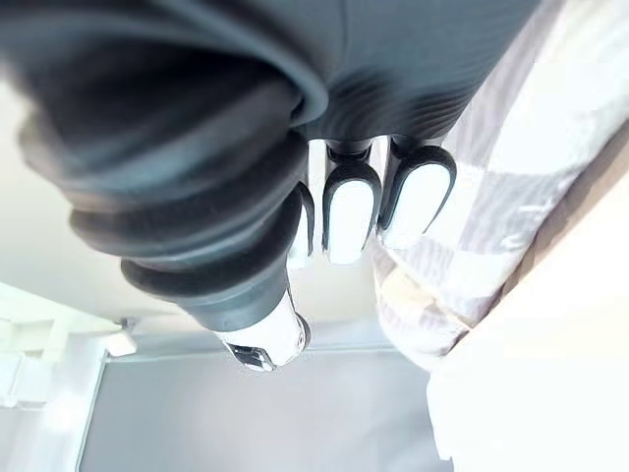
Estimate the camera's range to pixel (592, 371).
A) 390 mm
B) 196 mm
B)
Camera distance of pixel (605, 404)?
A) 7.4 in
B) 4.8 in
A)
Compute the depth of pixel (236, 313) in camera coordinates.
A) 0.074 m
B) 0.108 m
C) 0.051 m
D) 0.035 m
A)
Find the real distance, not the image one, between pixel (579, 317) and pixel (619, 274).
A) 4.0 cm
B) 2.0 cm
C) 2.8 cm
A)
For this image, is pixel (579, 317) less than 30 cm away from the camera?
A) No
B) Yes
B)
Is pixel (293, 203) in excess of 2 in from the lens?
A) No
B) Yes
B)
